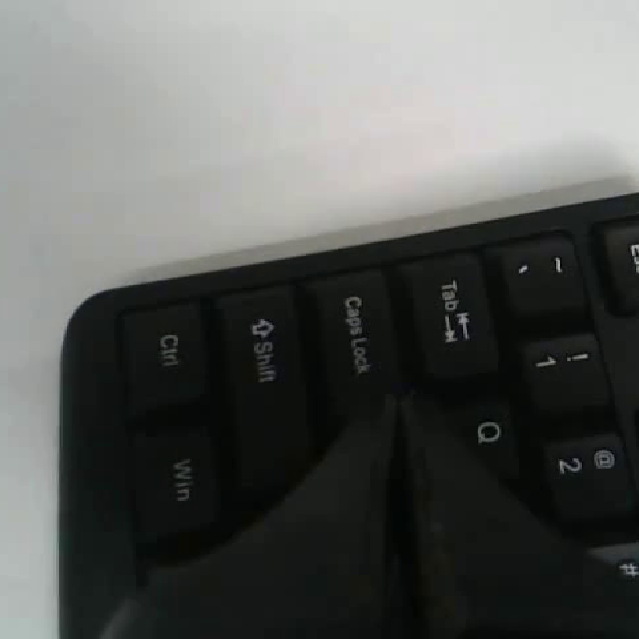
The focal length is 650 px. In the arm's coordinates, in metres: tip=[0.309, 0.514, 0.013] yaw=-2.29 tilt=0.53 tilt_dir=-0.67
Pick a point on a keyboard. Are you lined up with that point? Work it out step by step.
Keyboard: at (579, 345)
Spot straight below the gripper: (398, 466)
Offset right in the picture: about 0.034 m
Offset up in the picture: about 0.025 m
Picture right, in the arm's axes = (cos(yaw), sin(yaw)) = (cos(-2.29), sin(-2.29)) = (-0.659, -0.752)
Picture up, in the arm's axes = (-sin(yaw), cos(yaw)) = (0.752, -0.659)
Move = offset right * picture right + offset up * picture up = 0.034 * (-0.659, -0.752) + 0.025 * (0.752, -0.659) = (-0.004, -0.042) m
New position = tip + move = (0.309, 0.514) + (-0.004, -0.042) = (0.305, 0.472) m
Distance to move = sqrt((-0.004)^2 + (-0.042)^2) = 0.042 m
Lined up (within 0.02 m)? 0.042 >= 0.02, so no
